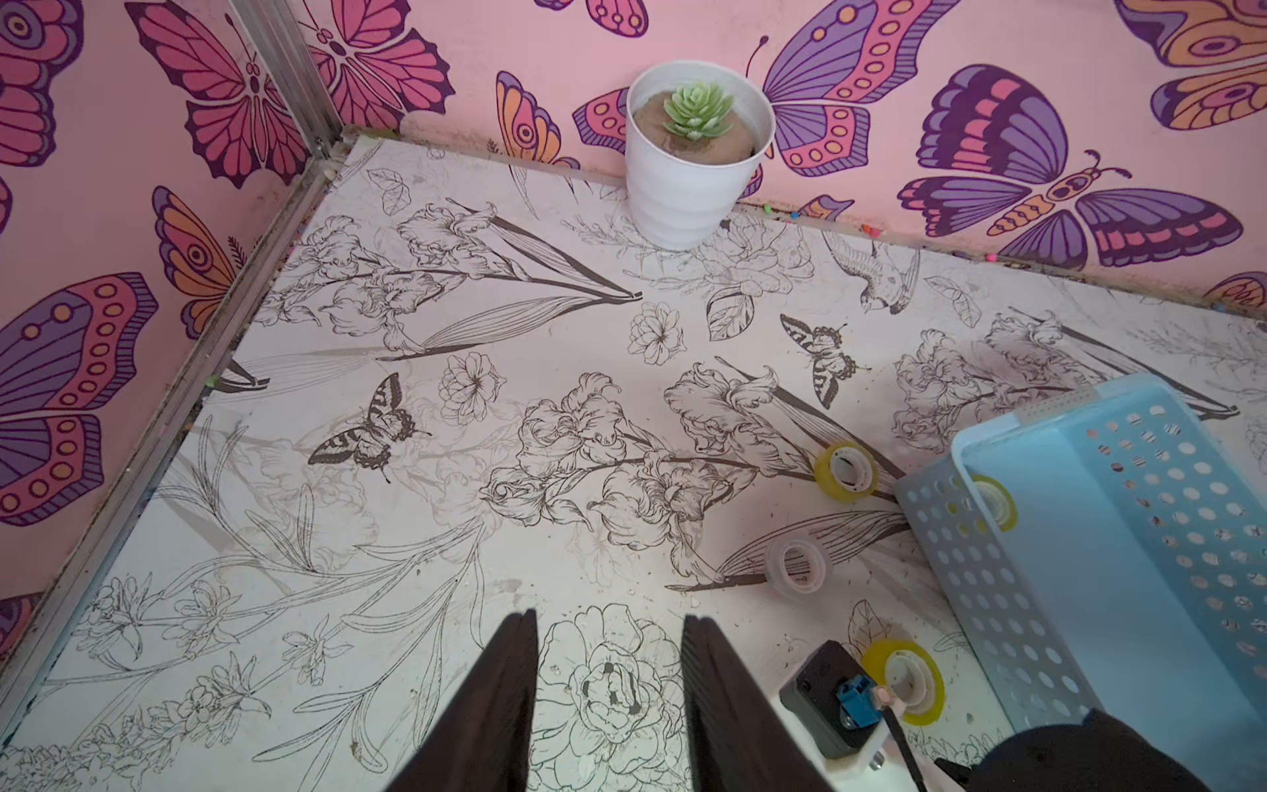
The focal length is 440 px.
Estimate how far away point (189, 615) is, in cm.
30.5
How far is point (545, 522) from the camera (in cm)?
34.9
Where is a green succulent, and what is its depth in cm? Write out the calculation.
Position in the image: (697, 105)
Endpoints: (666, 111), (728, 111)
Size in pixels = 728 - 666 = 62 px
Actual size ≈ 5.3 cm
Distance from the camera = focal length · actual size / size in pixels = 440 · 5.3 / 62 = 37.6 cm
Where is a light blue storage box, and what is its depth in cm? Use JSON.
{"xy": [1110, 598], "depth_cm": 35.6}
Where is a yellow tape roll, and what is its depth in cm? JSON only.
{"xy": [899, 664], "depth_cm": 32.7}
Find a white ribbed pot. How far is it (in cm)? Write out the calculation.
Position in the image: (683, 196)
Endpoints: (625, 153), (760, 157)
Size in pixels = √((760 - 625)² + (157 - 153)²) = 135 px
Actual size ≈ 12.3 cm
Distance from the camera = focal length · actual size / size in pixels = 440 · 12.3 / 135 = 40.1 cm
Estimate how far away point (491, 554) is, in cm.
33.6
